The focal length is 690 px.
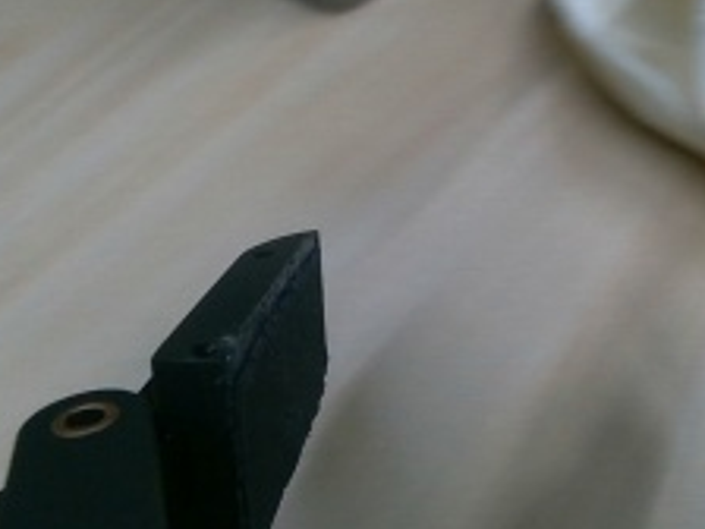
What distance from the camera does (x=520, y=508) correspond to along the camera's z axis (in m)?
0.111

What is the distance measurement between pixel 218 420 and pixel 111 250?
81mm

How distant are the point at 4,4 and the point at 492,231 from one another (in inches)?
4.94

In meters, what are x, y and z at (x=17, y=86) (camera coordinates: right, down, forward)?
(-0.071, -0.039, 0.159)

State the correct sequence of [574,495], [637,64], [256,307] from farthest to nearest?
1. [637,64]
2. [574,495]
3. [256,307]

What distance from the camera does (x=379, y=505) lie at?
11.4cm

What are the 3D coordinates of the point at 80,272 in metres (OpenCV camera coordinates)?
(-0.050, 0.001, 0.138)

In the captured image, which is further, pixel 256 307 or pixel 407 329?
pixel 407 329

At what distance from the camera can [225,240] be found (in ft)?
0.454

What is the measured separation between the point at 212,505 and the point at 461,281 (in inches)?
2.82

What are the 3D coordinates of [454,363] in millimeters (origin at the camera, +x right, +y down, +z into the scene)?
(19, 18, 123)

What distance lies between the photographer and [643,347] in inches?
4.73

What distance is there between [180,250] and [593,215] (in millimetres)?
82

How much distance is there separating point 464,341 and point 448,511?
29 mm

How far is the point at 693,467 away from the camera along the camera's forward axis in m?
0.110

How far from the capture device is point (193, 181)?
5.72 inches

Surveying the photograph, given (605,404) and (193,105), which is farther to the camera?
(193,105)

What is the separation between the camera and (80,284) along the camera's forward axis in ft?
0.450

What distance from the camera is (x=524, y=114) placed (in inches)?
5.73

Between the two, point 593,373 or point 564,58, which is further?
point 564,58

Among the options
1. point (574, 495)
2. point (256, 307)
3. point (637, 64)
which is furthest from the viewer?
point (637, 64)

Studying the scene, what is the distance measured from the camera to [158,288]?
5.33 inches
